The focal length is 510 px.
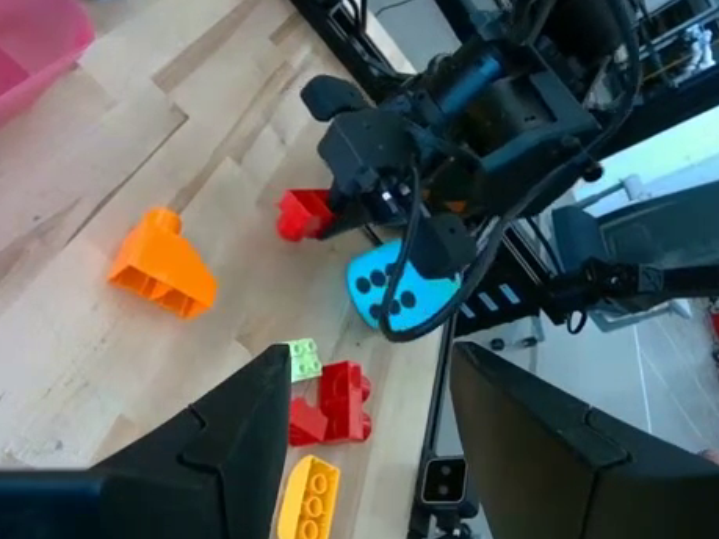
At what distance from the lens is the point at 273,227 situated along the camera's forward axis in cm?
45.3

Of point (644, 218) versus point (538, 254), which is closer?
point (538, 254)

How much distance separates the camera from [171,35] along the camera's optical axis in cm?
44.3

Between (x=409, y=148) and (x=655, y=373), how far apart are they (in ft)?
16.070

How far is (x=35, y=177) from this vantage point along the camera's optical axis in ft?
1.009

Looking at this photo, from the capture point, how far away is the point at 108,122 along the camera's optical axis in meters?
0.362

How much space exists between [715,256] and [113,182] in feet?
8.671

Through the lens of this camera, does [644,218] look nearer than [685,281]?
No

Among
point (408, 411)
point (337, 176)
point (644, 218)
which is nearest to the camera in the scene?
point (337, 176)

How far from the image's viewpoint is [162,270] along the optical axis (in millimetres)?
317

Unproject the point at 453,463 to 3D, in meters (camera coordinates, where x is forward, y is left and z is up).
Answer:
(0.465, -0.085, -0.176)

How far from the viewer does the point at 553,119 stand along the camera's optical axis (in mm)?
301

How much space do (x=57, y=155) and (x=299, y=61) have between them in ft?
1.092

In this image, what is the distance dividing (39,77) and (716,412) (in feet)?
22.476

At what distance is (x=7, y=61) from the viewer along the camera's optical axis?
31.9 centimetres

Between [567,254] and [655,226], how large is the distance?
556 mm

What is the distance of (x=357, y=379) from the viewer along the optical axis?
1.382 ft

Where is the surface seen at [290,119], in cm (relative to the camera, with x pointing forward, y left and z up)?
(53.0, 7.3, 15.7)

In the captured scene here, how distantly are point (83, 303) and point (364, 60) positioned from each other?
1.584 feet

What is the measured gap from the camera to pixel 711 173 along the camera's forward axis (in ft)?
13.019

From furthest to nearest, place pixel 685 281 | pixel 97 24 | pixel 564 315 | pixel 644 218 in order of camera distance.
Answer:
pixel 644 218, pixel 564 315, pixel 685 281, pixel 97 24

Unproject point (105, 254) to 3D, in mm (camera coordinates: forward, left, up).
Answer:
(326, 168, 10)

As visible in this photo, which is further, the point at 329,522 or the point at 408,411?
the point at 408,411
